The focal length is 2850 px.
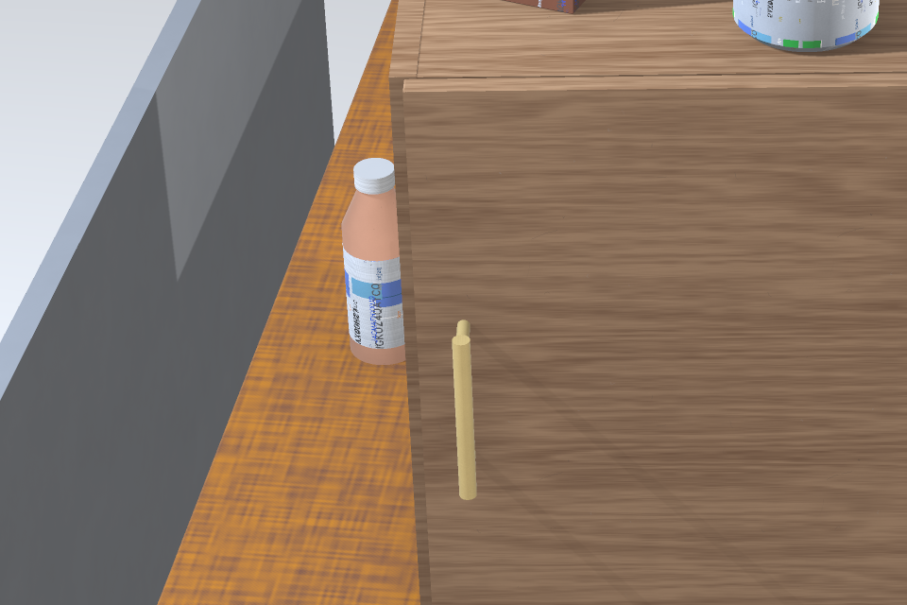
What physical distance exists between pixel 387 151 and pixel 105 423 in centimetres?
39.4

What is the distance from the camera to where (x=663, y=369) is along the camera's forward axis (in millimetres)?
1736

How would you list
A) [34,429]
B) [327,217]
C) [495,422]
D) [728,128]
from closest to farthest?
[728,128] < [495,422] < [34,429] < [327,217]

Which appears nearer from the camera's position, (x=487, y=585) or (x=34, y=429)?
(x=487, y=585)

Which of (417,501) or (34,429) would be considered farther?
(34,429)

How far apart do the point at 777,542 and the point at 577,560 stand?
128 mm

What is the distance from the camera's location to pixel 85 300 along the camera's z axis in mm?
2078

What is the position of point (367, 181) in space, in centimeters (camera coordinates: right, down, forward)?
(-6.3, -8.8, 206.8)

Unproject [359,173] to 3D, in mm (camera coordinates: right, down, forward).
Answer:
(-69, -94, 2074)

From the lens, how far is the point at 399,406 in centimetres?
210.0

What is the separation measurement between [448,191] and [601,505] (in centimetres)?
25.0

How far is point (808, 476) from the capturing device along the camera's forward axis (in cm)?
177.8

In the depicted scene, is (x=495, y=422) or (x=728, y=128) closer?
(x=728, y=128)

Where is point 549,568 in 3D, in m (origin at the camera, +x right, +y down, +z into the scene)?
(0.062, 0.171, 1.829)

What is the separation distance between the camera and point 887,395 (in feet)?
5.709

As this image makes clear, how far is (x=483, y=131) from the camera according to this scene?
1.648 m

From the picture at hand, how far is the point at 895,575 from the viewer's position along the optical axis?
1.819 meters

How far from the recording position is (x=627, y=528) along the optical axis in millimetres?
1807

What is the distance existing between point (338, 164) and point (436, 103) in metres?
0.756

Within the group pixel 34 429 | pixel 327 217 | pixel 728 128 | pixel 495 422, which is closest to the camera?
pixel 728 128

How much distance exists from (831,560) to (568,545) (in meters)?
0.168

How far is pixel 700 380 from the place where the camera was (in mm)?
1740

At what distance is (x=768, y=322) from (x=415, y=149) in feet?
0.793
